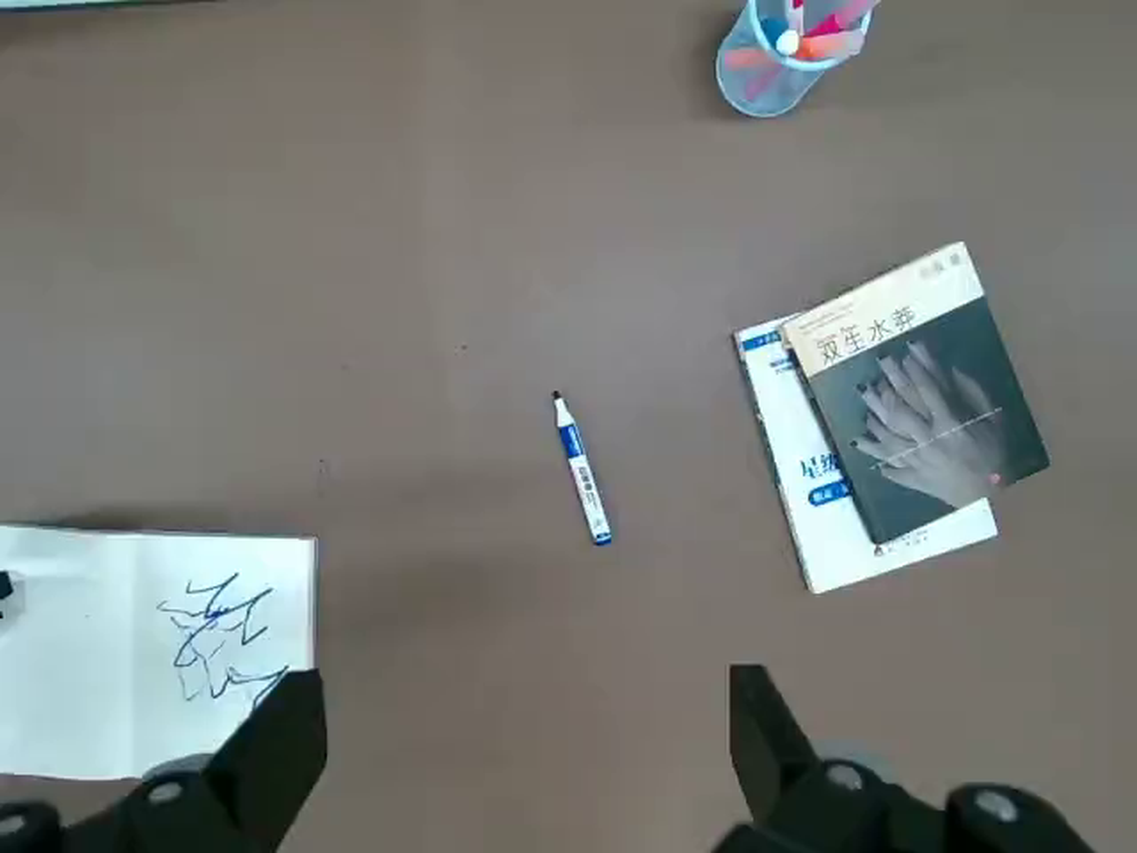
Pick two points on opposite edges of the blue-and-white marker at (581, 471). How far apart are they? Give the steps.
Real size ≈ 13.6 cm
Endpoints: (556, 391), (604, 544)
Apparent size = √((604 − 556)² + (544 − 391)²) = 160 px
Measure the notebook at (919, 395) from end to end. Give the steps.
Real size ≈ 20.8 cm
Endpoints: (870, 281), (966, 503)
Apparent size = √((966 − 870)² + (503 − 281)²) = 242 px
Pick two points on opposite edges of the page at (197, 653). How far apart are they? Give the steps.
Real size ≈ 15.0 cm
Endpoints: (133, 652), (313, 655)
Apparent size = √((313 − 133)² + (655 − 652)²) = 180 px
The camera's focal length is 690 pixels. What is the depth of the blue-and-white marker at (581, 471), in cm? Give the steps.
Depth = focal length × real size ÷ apparent size = 690 × 13.6 ÷ 160 = 58.6 cm
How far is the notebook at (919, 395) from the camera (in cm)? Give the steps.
Depth = focal length × real size ÷ apparent size = 690 × 20.8 ÷ 242 = 59.3 cm
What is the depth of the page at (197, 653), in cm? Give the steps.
Depth = focal length × real size ÷ apparent size = 690 × 15.0 ÷ 180 = 57.5 cm
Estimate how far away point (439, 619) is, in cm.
59.7
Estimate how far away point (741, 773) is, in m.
0.128
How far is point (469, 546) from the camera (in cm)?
59.4
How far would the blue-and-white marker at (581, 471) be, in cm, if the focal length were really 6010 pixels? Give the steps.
Depth = focal length × real size ÷ apparent size = 6010 × 13.6 ÷ 160 = 510.9 cm
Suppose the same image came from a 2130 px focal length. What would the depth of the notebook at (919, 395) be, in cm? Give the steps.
Depth = focal length × real size ÷ apparent size = 2130 × 20.8 ÷ 242 = 183.1 cm
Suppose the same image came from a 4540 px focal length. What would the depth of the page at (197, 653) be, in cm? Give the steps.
Depth = focal length × real size ÷ apparent size = 4540 × 15.0 ÷ 180 = 378.3 cm
